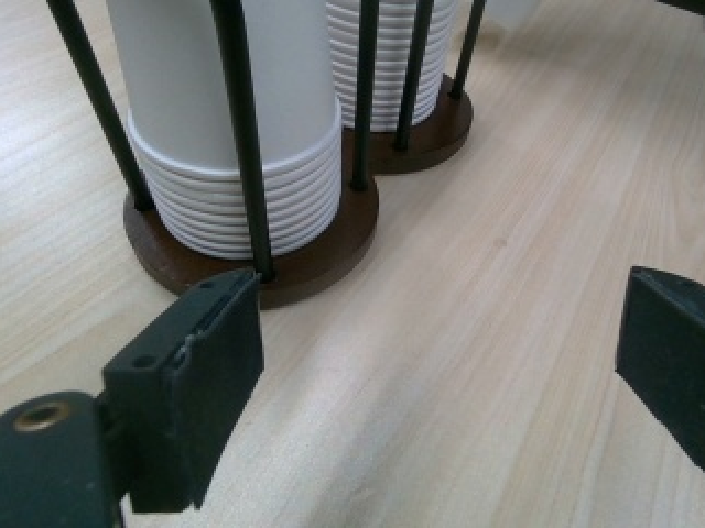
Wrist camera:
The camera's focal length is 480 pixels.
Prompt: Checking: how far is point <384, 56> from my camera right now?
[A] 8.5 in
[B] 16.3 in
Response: A

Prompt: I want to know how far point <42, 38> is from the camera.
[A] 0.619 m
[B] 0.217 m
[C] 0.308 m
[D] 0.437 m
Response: C

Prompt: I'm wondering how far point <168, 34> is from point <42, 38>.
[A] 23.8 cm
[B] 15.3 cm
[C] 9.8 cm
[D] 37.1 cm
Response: A

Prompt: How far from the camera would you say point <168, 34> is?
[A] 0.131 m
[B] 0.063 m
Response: A

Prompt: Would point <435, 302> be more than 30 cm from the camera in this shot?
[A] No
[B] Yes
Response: A

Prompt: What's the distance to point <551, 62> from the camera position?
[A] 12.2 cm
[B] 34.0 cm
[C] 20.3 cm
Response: B

